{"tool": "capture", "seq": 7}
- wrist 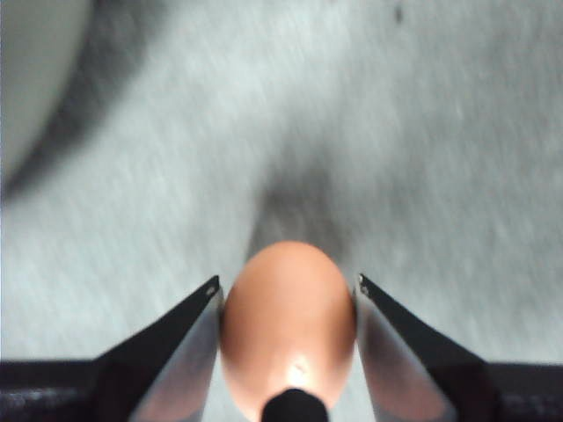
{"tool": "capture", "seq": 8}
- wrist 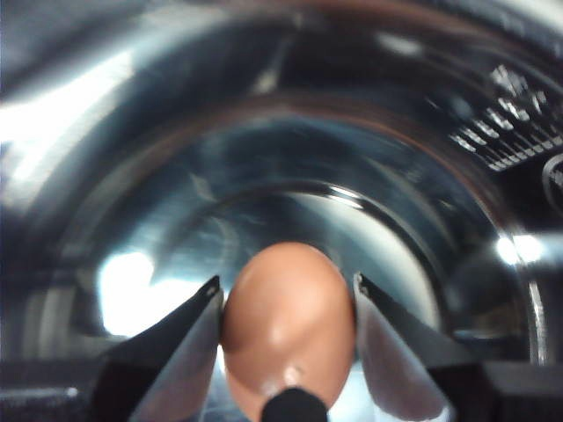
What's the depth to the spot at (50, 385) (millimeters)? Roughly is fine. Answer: about 54 millimetres
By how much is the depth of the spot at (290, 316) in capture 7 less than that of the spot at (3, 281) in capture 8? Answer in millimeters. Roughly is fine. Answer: 39 millimetres
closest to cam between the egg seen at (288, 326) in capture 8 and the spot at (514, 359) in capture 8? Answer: the egg seen at (288, 326) in capture 8
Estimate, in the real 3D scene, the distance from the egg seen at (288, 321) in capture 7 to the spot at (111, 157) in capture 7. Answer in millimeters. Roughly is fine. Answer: about 98 millimetres
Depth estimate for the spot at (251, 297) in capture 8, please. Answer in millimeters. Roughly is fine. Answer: about 113 millimetres
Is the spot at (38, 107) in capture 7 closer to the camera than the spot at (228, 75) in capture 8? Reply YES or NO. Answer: YES
